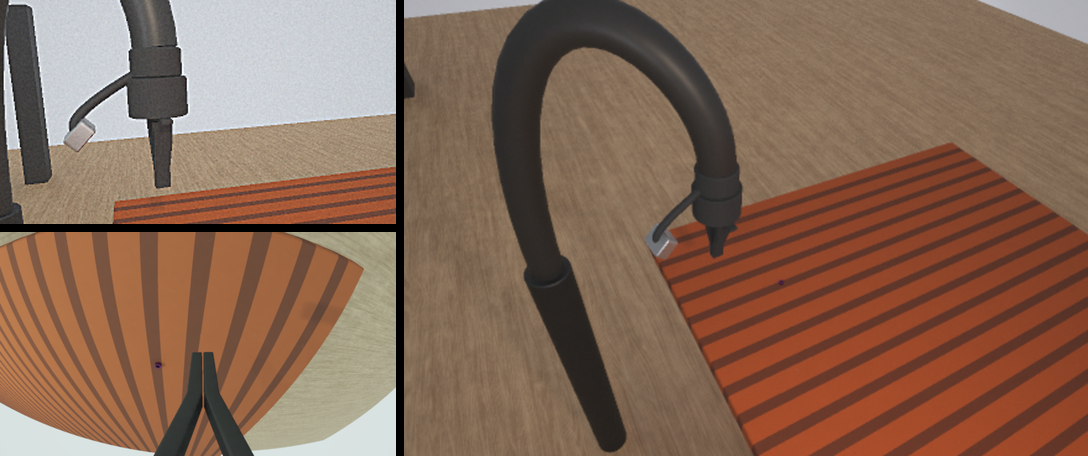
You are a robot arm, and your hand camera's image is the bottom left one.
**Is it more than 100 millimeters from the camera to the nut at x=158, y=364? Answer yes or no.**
Yes.

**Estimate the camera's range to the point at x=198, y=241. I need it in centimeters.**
14.8 centimeters.

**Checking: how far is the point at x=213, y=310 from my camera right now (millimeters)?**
203 millimeters.

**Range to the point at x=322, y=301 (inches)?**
7.2 inches.

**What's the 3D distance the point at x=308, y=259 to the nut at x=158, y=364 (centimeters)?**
24.1 centimeters.

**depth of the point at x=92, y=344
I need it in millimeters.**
247 millimeters.

